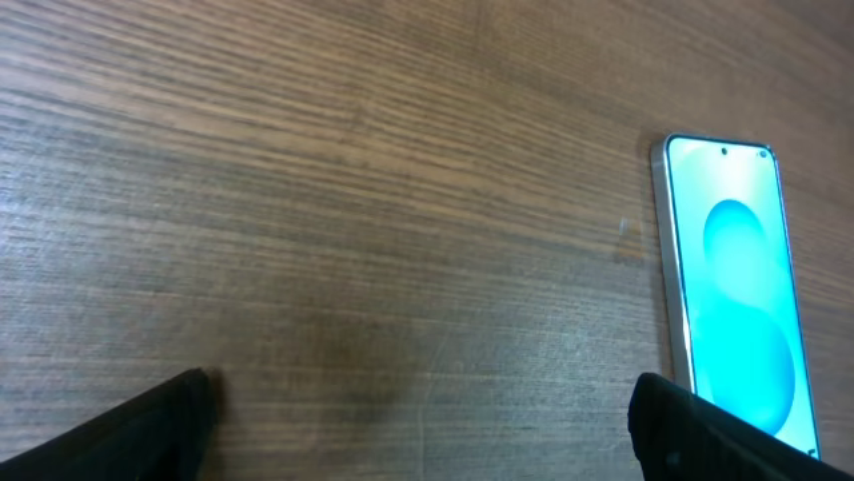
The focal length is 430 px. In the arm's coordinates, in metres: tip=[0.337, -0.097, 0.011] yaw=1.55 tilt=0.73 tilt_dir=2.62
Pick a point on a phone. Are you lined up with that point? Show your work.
Phone: pixel (737, 341)
Going straight down, the gripper lands at: (387, 379)
Error right in the image: about 0.140 m
Error up in the image: about 0.008 m
Image right, in the arm's axes = (cos(yaw), sin(yaw)) = (cos(1.55), sin(1.55)) = (0.021, 1.000)
Image up, in the arm's axes = (-sin(yaw), cos(yaw)) = (-1.000, 0.021)
Move = error right * image right + error up * image up = 0.140 * (0.021, 1.000) + 0.008 * (-1.000, 0.021) = (-0.005, 0.140) m
Goal = tip + move = (0.337, -0.097) + (-0.005, 0.140) = (0.332, 0.043) m
Length of the move = sqrt((-0.005)^2 + 0.140^2) = 0.140 m
Lined up (within 0.02 m)? 0.140 >= 0.02, so no
